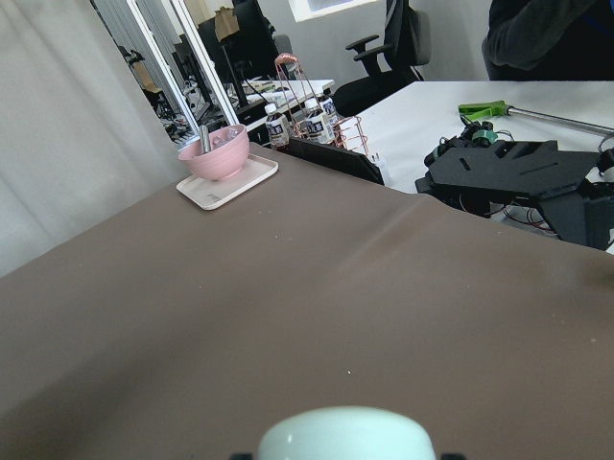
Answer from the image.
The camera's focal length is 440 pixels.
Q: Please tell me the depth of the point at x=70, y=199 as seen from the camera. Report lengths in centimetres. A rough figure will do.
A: 176 centimetres
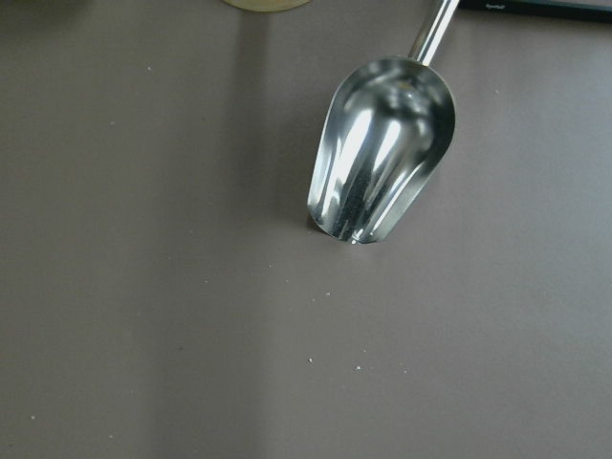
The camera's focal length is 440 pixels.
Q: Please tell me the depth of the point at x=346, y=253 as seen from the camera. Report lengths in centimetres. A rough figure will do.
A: 37 centimetres
